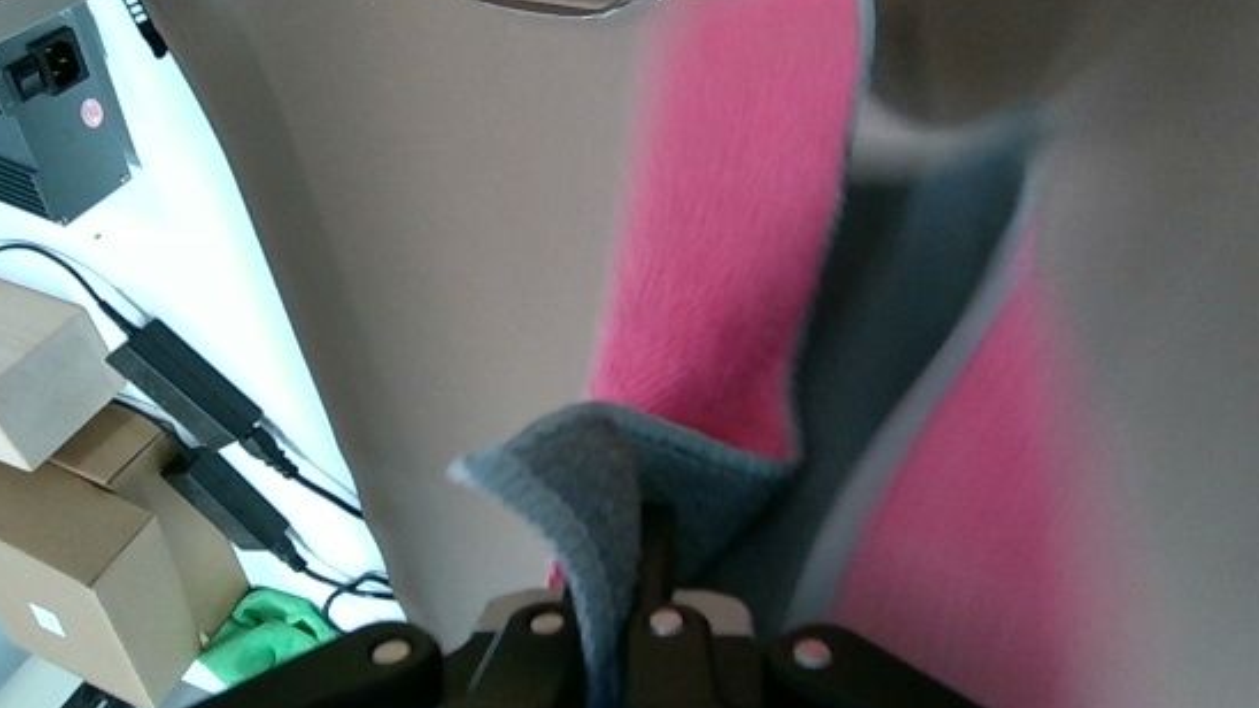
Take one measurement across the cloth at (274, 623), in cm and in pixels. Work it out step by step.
Real size ≈ 12.4 cm
Edge pixels: (203, 656), (314, 605)
Size in pixels = √((314 - 203)² + (656 - 605)²) = 122 px
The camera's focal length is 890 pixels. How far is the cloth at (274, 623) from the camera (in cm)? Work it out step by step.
Depth = focal length × real size / size in pixels = 890 × 12.4 / 122 = 90.5 cm
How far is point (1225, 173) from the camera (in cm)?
30.5
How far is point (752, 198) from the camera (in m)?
0.206
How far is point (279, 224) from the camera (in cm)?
50.7
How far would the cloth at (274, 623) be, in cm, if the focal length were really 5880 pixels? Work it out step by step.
Depth = focal length × real size / size in pixels = 5880 × 12.4 / 122 = 597.6 cm
